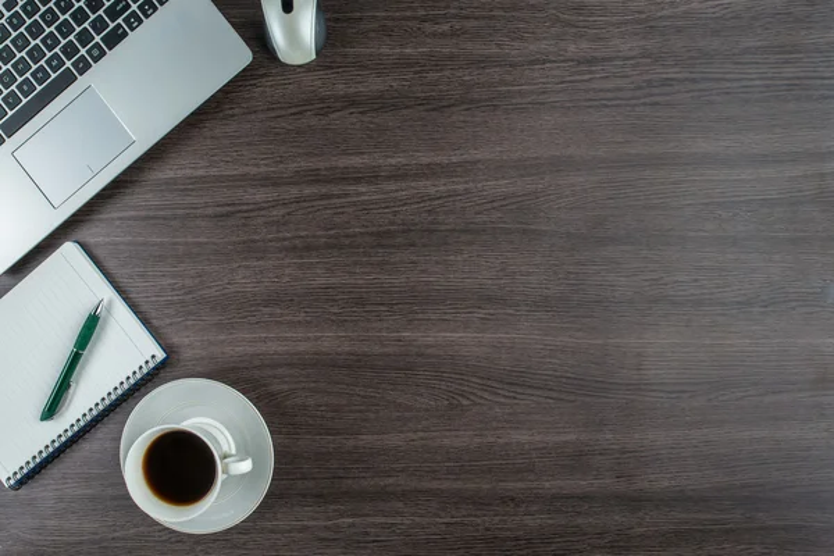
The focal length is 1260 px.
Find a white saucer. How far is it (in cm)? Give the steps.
Location: (239, 428)
Endpoints: (167, 384), (256, 506)
Size in the image = √((256 - 167)² + (506 - 384)²) = 151 px
Physical size ≈ 15.0 cm
Depth = focal length × physical size / size in the image = 1260 × 15.0 / 151 = 125.2 cm
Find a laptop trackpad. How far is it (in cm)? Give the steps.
Location: (74, 146)
Endpoints: (35, 182), (111, 111)
Size in the image = √((111 - 35)² + (182 - 111)²) = 104 px
Physical size ≈ 10.2 cm
Depth = focal length × physical size / size in the image = 1260 × 10.2 / 104 = 123.6 cm
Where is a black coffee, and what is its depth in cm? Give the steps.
Location: (180, 467)
Endpoints: (157, 437), (200, 499)
Size in the image = √((200 - 157)² + (499 - 437)²) = 75 px
Physical size ≈ 7.3 cm
Depth = focal length × physical size / size in the image = 1260 × 7.3 / 75 = 122.6 cm
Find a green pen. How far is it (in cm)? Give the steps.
Location: (72, 363)
Endpoints: (45, 420), (102, 299)
Size in the image = √((102 - 45)² + (420 - 299)²) = 134 px
Physical size ≈ 13.1 cm
Depth = focal length × physical size / size in the image = 1260 × 13.1 / 134 = 123.2 cm
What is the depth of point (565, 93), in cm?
127.6
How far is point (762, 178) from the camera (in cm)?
127.3
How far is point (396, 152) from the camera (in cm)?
127.3
